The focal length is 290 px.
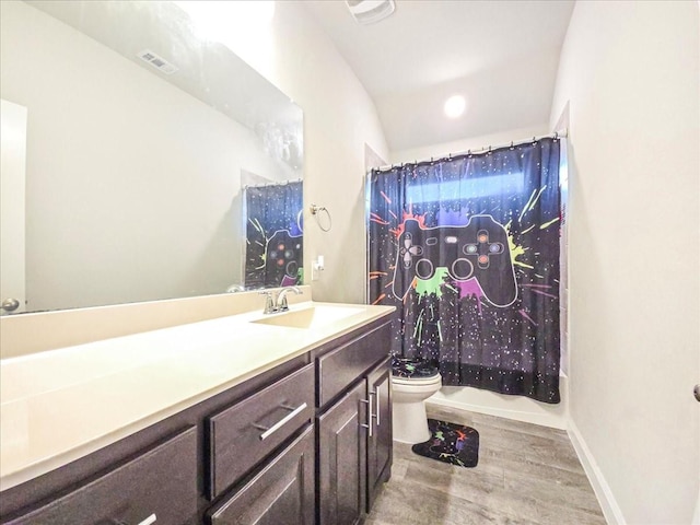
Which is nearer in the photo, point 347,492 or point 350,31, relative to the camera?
point 347,492

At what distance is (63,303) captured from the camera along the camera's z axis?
783 mm

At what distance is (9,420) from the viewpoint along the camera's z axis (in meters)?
0.40

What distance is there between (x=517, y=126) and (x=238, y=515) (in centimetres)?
315

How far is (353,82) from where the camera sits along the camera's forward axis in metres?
2.37

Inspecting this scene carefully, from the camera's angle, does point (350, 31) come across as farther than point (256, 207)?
Yes

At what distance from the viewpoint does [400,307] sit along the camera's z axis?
2.36m

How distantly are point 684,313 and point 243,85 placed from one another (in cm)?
181

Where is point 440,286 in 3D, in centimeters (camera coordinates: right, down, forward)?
(70, 18, 226)

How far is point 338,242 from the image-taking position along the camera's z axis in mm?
2100

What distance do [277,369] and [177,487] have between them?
266 mm

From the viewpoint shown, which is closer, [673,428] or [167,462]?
[167,462]

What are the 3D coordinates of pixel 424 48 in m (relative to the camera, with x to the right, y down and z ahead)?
(0.54, -1.54, 2.10)

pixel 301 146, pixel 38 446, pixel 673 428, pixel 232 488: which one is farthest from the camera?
pixel 301 146

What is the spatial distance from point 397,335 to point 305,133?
1634 mm

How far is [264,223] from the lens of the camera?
4.79ft

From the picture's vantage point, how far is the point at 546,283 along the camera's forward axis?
77.2 inches

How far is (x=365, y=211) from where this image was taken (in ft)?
8.33

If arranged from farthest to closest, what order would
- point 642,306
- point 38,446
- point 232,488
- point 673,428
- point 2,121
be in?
point 642,306, point 673,428, point 2,121, point 232,488, point 38,446

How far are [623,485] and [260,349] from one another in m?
1.52

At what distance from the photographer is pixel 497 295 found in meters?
2.09

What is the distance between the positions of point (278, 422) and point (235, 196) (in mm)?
987

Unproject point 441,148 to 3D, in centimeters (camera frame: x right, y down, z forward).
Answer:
(89, -112, 286)
